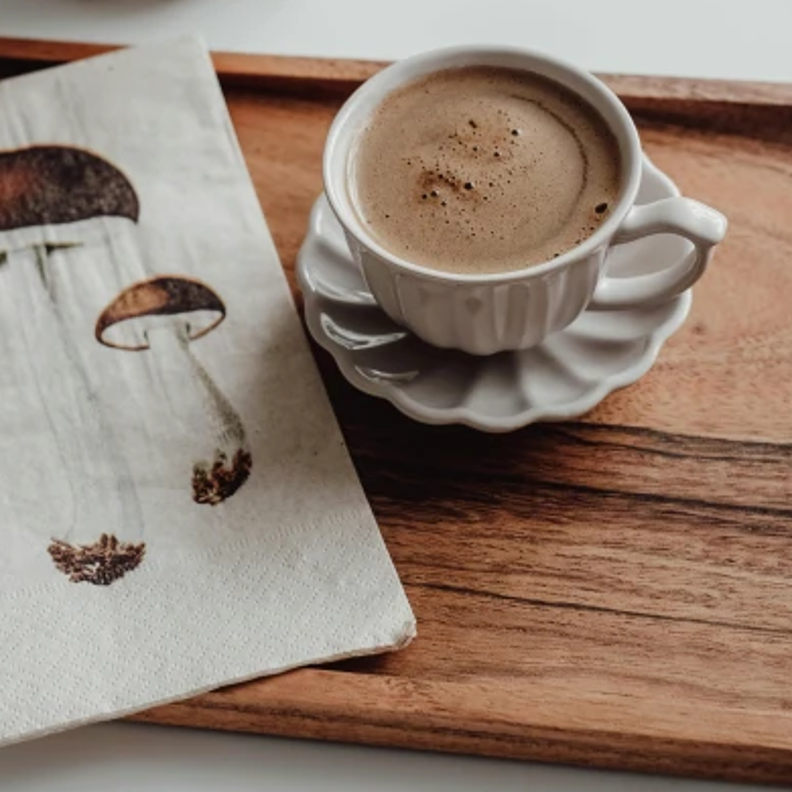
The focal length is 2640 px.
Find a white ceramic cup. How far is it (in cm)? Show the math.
Location: (522, 287)
Edges: (327, 189), (705, 267)
Apparent span = sqrt((705 - 327)**2 + (267 - 189)**2) = 386 px
Real span ~ 10.8 cm
Depth = focal length * real span / apparent span = 2640 * 10.8 / 386 = 73.9 cm
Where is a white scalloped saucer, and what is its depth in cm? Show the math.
Location: (500, 374)
Edges: (313, 338), (667, 338)
Apparent span = 667 - 313 = 354 px
Real span ~ 10.1 cm
Depth = focal length * real span / apparent span = 2640 * 10.1 / 354 = 75.3 cm
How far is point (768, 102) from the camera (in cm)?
83.0
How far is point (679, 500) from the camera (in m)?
0.74
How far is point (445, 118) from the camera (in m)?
0.77
